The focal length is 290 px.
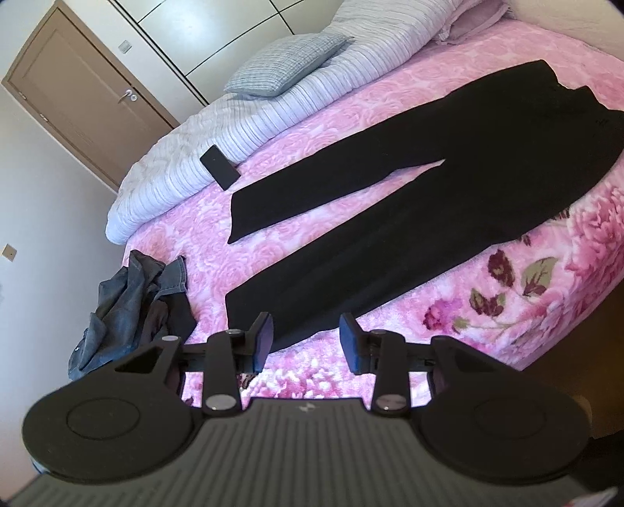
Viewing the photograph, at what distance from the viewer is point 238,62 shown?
1681 mm

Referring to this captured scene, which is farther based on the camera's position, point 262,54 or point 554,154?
point 262,54

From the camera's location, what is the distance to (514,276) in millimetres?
355

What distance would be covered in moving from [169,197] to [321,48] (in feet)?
2.449

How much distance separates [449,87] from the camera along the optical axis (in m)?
0.642

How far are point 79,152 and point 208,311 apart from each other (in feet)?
7.054

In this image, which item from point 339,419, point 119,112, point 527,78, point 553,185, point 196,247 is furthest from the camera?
point 119,112

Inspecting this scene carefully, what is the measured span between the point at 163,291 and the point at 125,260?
0.466 meters

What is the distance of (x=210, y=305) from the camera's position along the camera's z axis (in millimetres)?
641

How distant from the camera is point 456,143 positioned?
1.724 ft

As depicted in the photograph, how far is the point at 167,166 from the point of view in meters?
0.963

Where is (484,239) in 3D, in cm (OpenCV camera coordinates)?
(26.8, -2.7, 40.3)

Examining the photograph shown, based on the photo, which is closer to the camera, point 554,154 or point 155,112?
point 554,154

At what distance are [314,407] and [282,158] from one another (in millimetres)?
828

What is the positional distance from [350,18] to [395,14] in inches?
12.52

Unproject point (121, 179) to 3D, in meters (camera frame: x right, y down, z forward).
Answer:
(-1.593, -0.642, 1.984)

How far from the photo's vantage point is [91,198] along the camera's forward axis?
5.775 feet

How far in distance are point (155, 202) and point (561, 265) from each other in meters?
1.158

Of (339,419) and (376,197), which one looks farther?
(376,197)

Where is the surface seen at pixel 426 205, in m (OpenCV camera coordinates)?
(0.202, -0.091, 0.492)

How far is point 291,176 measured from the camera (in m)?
0.735

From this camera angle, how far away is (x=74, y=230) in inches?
59.38

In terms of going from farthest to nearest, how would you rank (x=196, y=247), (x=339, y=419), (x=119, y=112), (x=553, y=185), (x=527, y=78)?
(x=119, y=112) > (x=196, y=247) > (x=527, y=78) > (x=553, y=185) > (x=339, y=419)
